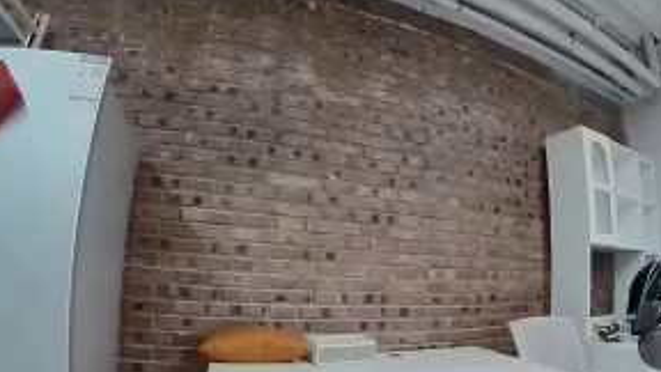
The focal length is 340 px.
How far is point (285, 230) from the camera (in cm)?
138.4
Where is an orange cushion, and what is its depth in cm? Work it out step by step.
Location: (235, 345)
Endpoints: (200, 344), (306, 344)
Size in pixels = 306 - 200 = 106 px
Actual size ≈ 36.2 cm
Distance from the camera = focal length × actual size / size in pixels = 340 × 36.2 / 106 = 116.1 cm
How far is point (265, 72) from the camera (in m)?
1.416
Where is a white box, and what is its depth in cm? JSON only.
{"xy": [340, 345], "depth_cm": 123.9}
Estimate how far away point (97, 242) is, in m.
0.776
